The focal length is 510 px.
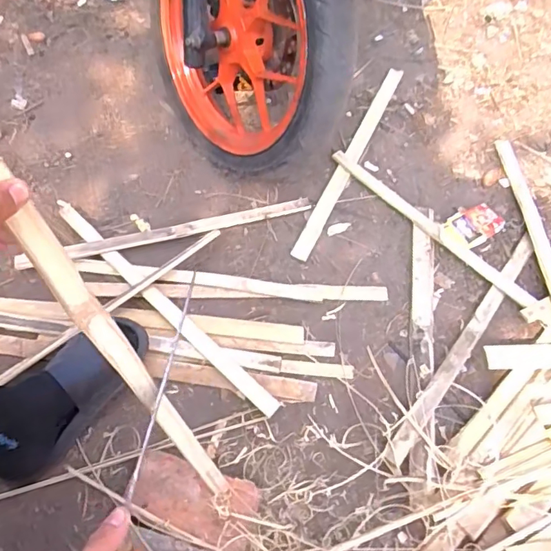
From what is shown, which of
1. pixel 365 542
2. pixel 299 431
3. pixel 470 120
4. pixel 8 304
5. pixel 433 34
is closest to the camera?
pixel 365 542

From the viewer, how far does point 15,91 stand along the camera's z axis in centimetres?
106.0

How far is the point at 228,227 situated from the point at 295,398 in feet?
1.107

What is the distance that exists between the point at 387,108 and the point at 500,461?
29.90 inches

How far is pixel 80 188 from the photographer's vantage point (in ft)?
3.194

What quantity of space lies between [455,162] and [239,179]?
45.5cm

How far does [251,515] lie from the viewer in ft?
2.214

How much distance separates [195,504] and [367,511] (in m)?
0.234

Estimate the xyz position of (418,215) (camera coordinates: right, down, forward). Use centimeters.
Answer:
(27.1, -11.3, 96.9)

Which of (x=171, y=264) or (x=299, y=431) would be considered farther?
(x=171, y=264)

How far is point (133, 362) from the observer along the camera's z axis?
47.1 centimetres

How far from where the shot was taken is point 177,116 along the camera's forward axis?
1052mm

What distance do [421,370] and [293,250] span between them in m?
0.302

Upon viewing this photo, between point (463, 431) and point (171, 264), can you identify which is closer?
point (463, 431)

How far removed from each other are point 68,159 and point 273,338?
55.1 centimetres

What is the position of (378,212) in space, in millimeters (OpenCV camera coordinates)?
(199, -121, 985)

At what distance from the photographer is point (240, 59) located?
0.849m

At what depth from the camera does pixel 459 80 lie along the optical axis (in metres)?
1.193

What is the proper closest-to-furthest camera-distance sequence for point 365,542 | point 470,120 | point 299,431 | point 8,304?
point 365,542
point 299,431
point 8,304
point 470,120

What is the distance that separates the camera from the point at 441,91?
1.173 meters

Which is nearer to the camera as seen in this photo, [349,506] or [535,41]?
[349,506]

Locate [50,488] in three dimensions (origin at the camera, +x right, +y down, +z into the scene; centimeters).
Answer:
(-31.0, 29.3, 70.4)

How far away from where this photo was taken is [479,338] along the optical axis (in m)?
0.842
